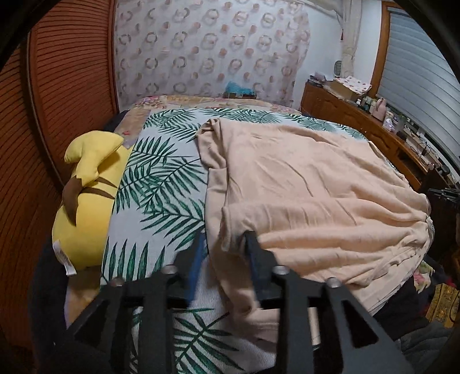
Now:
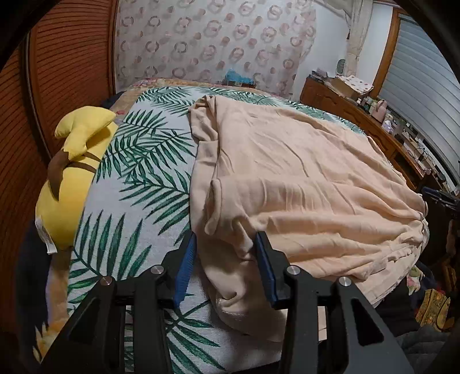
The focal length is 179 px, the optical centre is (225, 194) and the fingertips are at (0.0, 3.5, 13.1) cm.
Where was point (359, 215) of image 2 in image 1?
[360, 226]
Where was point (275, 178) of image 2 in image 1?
[280, 202]
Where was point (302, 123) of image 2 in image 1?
[304, 138]
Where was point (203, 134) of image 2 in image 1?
[211, 161]
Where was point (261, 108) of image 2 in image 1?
[264, 127]
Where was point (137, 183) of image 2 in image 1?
[156, 213]
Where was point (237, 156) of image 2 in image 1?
[245, 183]
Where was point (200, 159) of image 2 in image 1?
[212, 187]
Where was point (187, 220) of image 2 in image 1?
[205, 244]
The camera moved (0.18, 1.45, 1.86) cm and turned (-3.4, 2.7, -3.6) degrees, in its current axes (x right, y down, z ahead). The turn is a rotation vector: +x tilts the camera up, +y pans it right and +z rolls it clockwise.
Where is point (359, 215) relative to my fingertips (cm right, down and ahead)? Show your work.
Match in image 1: (360, 226)
Lens distortion: too large to triangulate
Depth ≈ 14.5 cm
Right of the camera ≈ 13.8 cm
Down from the camera ≈ 2.2 cm
From the fingertips = (right, down, depth) − fingertips = (13.8, 2.2, 14.5) − (0.0, 3.5, 13.1) = (13.8, -1.3, 1.4) cm
If I closed now, would that point be between the fingertips? no
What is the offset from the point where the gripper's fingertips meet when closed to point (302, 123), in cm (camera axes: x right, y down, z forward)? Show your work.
Match in image 1: (304, 138)
Lens distortion: too large to triangulate
Depth ≈ 27.6 cm
Right of the camera ≈ 13.5 cm
Down from the camera ≈ -12.4 cm
From the fingertips = (right, down, depth) − fingertips = (13.5, -12.4, 27.6) − (0.0, 3.5, 13.1) = (13.5, -15.9, 14.5) cm
If I closed now, would that point be between the fingertips? no
